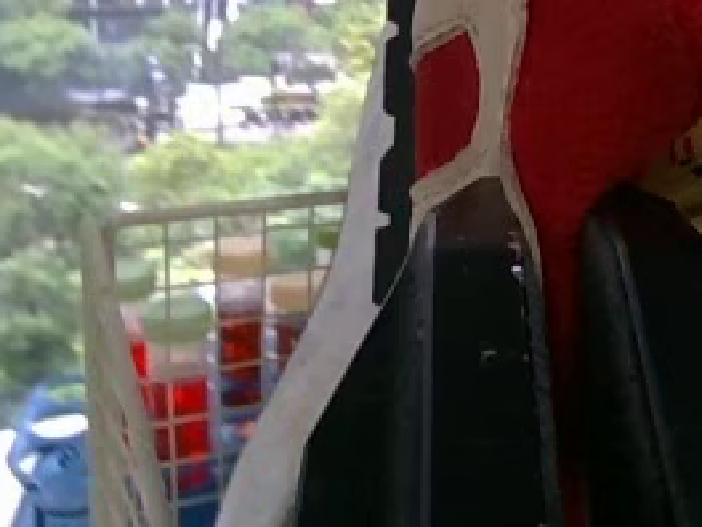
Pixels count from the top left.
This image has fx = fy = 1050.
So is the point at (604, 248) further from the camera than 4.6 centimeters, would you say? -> yes
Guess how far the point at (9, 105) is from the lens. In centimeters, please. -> roughly 88.8 centimeters
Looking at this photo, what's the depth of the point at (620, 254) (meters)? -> roughly 0.076 meters
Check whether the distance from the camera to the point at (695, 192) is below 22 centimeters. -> yes
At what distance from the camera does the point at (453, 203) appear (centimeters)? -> roughly 8.6 centimeters
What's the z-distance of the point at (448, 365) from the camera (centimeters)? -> roughly 7.0 centimeters
